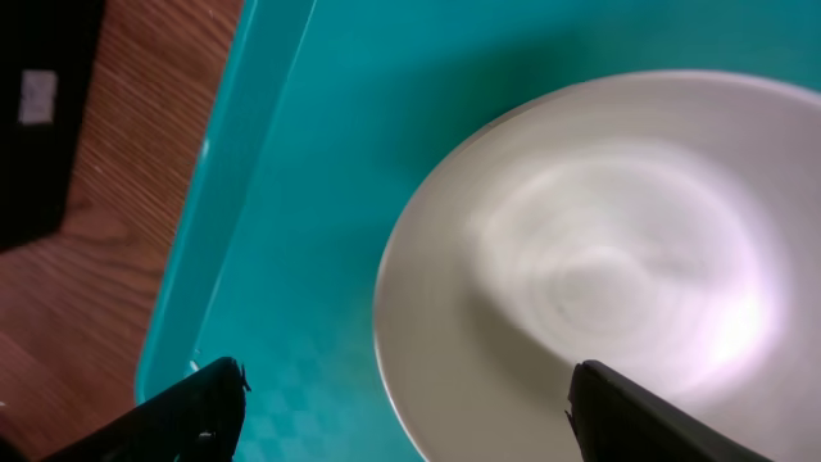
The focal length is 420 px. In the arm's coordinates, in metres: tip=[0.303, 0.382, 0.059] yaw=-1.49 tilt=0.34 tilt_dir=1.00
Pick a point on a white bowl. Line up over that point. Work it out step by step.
White bowl: pixel (603, 258)
Going straight down, the gripper lands at: (454, 287)
Gap right in the image ≈ 0.049 m
Gap up in the image ≈ 0.015 m
Image right, in the arm's axes = (cos(yaw), sin(yaw)) = (cos(-1.49), sin(-1.49)) = (0.081, -0.997)
Image up, in the arm's axes = (-sin(yaw), cos(yaw)) = (0.997, 0.081)
Move = gap right × image right + gap up × image up = 0.049 × (0.081, -0.997) + 0.015 × (0.997, 0.081) = (0.019, -0.048) m
Target = tip + move = (0.303, 0.382) + (0.019, -0.048) = (0.322, 0.334) m
Distance to move = √(0.019² + (-0.048)²) = 0.052 m
Lined up already (within 0.02 m)? 0.052 ≥ 0.02, so no
